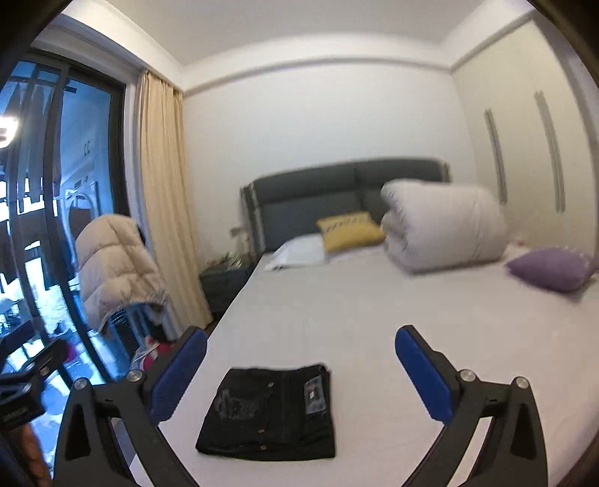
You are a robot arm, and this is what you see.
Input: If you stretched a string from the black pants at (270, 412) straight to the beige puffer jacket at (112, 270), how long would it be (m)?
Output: ~1.021 metres
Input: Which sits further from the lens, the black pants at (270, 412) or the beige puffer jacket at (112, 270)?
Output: The beige puffer jacket sits farther back.
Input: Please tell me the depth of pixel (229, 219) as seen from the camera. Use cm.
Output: Approximately 198.9 centimetres.
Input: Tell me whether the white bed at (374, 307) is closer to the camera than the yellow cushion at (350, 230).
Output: Yes
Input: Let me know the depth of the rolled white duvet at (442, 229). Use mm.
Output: Its depth is about 865 millimetres.
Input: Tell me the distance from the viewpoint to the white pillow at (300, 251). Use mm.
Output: It's roughly 1545 millimetres from the lens.
